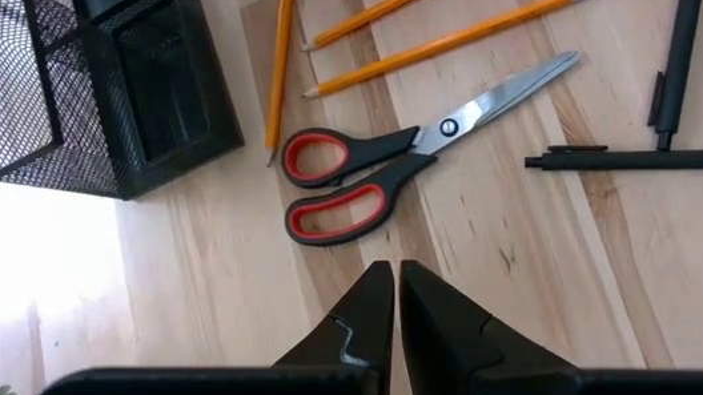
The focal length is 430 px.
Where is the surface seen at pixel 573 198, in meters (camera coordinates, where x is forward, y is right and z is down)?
(0.229, 0.120, 0.001)

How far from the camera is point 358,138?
0.265 m

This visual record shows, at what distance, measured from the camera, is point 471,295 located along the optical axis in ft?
0.784

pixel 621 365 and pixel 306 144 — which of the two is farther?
pixel 306 144

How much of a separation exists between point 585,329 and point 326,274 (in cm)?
14.7

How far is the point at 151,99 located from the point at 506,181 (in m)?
0.246

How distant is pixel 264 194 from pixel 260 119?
5.2cm

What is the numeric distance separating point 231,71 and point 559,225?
0.773 feet

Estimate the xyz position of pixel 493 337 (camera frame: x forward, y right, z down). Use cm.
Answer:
(6.5, 2.2, 2.2)

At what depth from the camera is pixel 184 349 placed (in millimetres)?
291

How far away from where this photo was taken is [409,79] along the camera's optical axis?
265 mm

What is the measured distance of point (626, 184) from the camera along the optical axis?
22.2 centimetres

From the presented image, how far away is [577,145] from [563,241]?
0.052 meters

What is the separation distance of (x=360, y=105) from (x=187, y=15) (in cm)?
13.3

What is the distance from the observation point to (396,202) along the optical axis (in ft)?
0.848

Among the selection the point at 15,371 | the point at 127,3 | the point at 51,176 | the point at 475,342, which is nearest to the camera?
the point at 475,342

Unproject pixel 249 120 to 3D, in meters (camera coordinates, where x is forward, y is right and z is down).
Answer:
(0.297, -0.069, -0.053)

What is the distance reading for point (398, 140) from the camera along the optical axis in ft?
0.837

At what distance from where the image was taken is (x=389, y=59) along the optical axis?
0.266 metres

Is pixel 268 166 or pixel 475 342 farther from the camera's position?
pixel 268 166

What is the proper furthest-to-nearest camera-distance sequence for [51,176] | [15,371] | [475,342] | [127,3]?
[15,371] → [127,3] → [51,176] → [475,342]

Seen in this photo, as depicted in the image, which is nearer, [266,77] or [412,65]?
[412,65]

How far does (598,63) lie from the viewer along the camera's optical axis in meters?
0.234
